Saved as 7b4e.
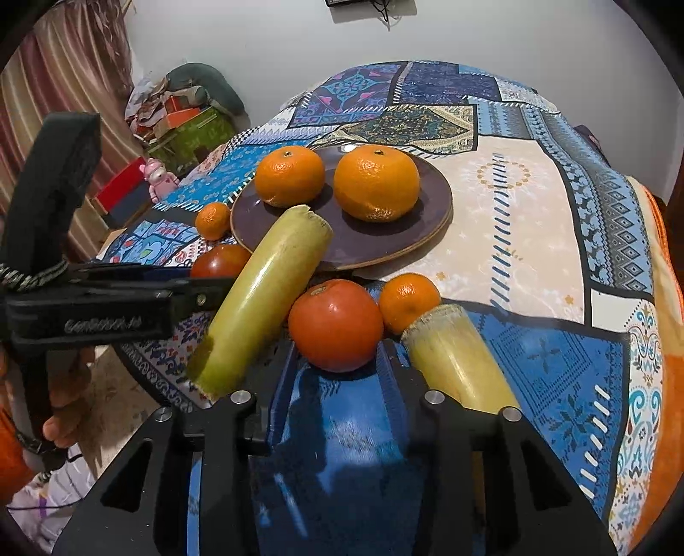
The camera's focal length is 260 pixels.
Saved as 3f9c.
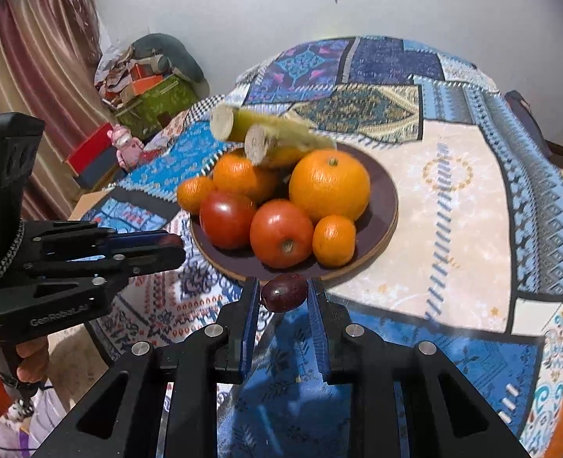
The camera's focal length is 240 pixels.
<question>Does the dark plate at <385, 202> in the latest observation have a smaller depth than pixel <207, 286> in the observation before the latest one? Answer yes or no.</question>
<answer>No</answer>
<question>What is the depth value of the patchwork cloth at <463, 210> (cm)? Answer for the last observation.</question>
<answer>16.3 centimetres</answer>
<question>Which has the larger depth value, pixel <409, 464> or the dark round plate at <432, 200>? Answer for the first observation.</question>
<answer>The dark round plate at <432, 200></answer>
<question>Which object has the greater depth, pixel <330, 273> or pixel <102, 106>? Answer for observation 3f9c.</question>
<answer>Pixel <102, 106></answer>
